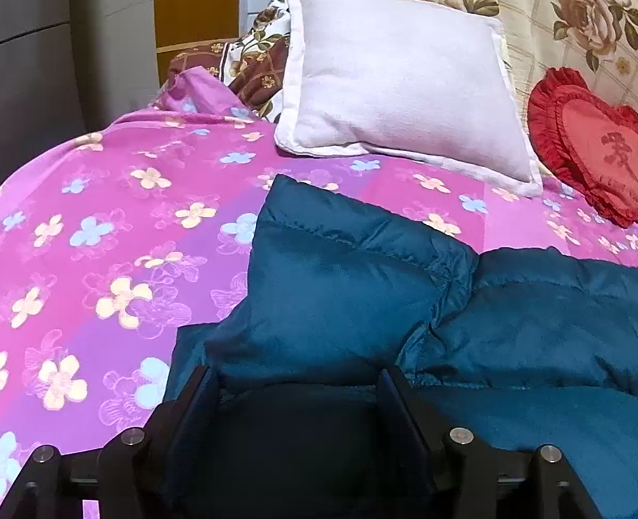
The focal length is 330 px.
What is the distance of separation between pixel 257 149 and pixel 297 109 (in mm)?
78

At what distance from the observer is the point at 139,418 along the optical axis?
0.13 meters

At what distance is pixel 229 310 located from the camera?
0.640ft

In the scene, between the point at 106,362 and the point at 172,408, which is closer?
the point at 172,408

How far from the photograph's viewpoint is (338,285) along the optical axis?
12.1 cm

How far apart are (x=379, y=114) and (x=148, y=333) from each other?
366 mm

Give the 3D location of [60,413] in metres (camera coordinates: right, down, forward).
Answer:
(-0.144, 0.083, 0.123)

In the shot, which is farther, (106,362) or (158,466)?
(106,362)

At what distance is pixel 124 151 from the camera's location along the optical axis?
344 millimetres

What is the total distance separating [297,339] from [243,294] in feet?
0.33

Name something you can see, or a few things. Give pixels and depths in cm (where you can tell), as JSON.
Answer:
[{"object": "large teal puffer jacket", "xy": [536, 325]}, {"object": "pink flowered bed cover", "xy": [49, 273], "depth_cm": 20.2}]

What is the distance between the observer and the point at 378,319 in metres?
0.12

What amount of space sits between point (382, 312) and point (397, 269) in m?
0.02

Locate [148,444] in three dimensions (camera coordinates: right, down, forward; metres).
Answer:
(-0.041, 0.045, 0.062)

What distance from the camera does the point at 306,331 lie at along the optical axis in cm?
11.5

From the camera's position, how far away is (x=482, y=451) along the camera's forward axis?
61 mm

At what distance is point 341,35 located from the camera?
0.41 meters

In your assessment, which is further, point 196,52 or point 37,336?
point 196,52
